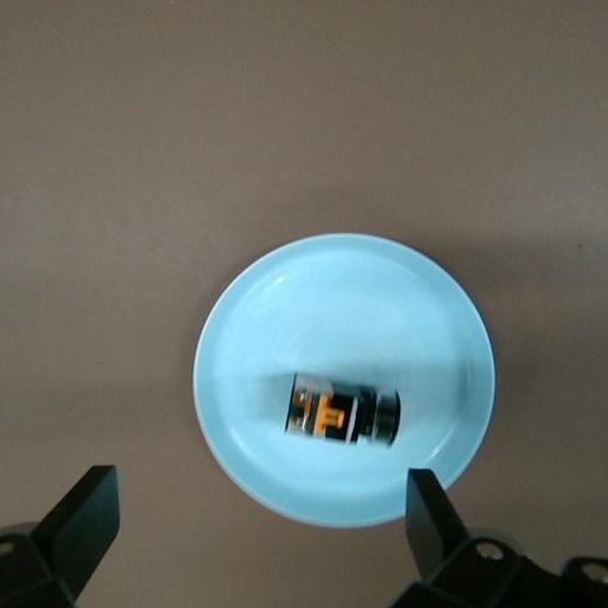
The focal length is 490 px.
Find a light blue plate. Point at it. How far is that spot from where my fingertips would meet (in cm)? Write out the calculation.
Where the fingertips would meet: at (262, 495), depth ≈ 16.4 cm
Light blue plate: at (357, 309), depth ≈ 31.4 cm
Forward = object depth - fingertip depth = 31.4 - 16.4 = 15.0 cm
Right of the fingertips ≈ 5.2 cm
Down from the fingertips ≈ -6.2 cm
Straight-line distance = √(forward² + right² + down²) = √(15.0² + 5.2² + (-6.2)²) = 17.0 cm
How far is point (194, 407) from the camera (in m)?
0.333
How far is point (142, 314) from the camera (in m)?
0.326
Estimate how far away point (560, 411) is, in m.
0.320
